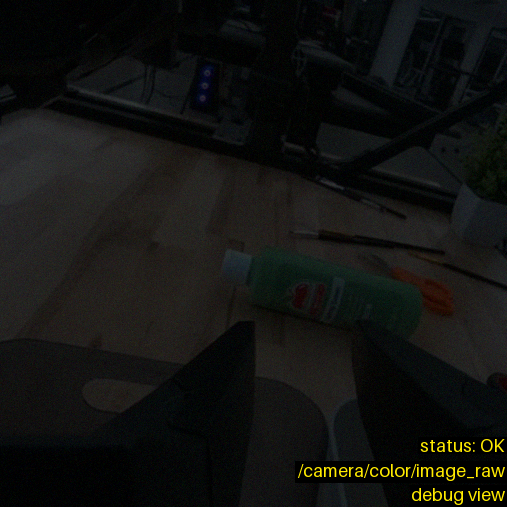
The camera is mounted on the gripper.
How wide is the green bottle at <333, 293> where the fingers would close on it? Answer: Roughly 47 millimeters.
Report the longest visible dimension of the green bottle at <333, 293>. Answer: Roughly 161 millimeters.
